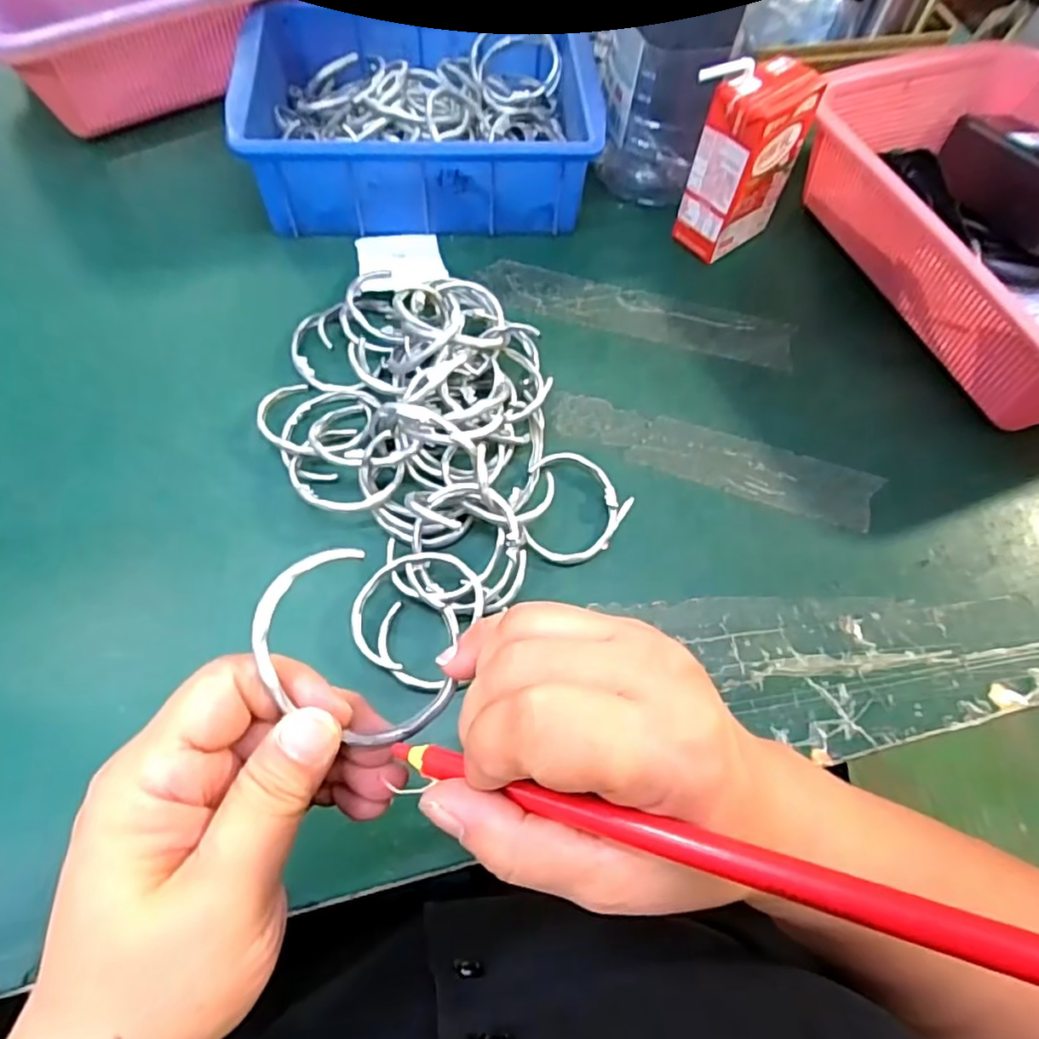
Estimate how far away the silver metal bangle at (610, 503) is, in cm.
36.3
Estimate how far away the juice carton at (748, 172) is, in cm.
43.6
